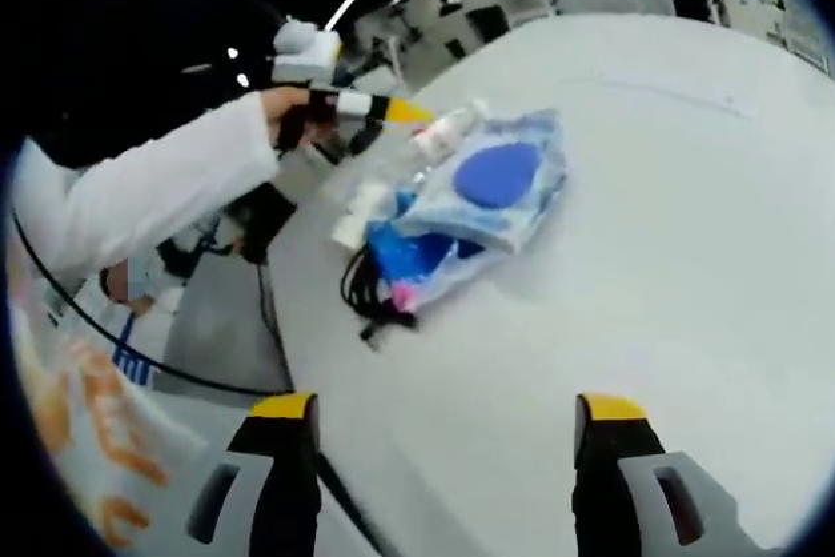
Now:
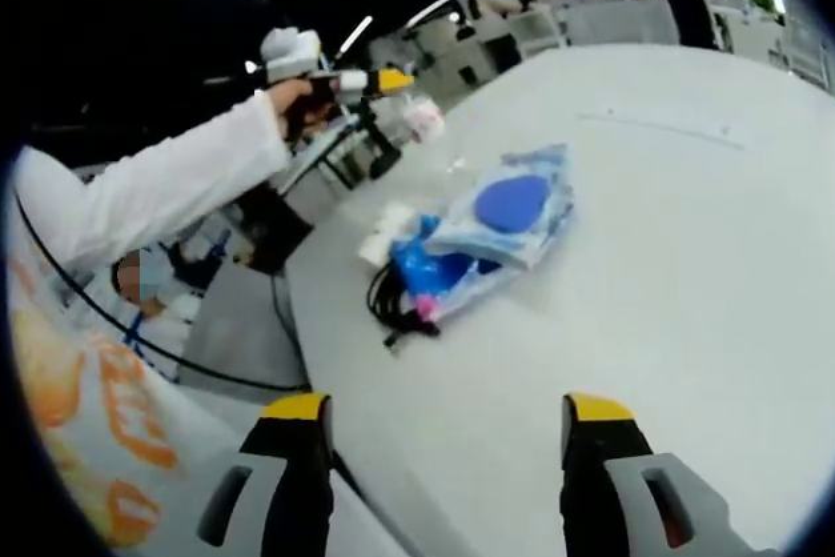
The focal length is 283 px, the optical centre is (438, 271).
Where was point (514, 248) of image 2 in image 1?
[499, 227]
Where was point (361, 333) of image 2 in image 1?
[339, 325]
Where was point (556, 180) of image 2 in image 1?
[546, 148]
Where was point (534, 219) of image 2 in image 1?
[523, 192]
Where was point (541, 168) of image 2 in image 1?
[529, 135]
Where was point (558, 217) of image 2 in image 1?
[550, 190]
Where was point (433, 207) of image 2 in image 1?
[411, 182]
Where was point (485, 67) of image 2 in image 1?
[472, 38]
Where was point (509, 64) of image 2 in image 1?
[496, 34]
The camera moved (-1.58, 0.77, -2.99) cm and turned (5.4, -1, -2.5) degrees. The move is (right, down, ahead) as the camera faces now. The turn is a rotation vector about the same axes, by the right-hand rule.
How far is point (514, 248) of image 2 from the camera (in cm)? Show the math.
Match in image 1: (499, 227)
Lens distortion: small
With the camera's turn undone = (499, 227) rotated by (-5.4, 1, 2.5) degrees = (505, 257)
Disparity in x = 505 - 514 = -9 px, too small to triangulate
Estimated depth ≈ 22.2 cm
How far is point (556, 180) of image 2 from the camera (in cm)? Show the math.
Match in image 1: (546, 148)
Lens distortion: too large to triangulate
Estimated depth ≈ 29.4 cm
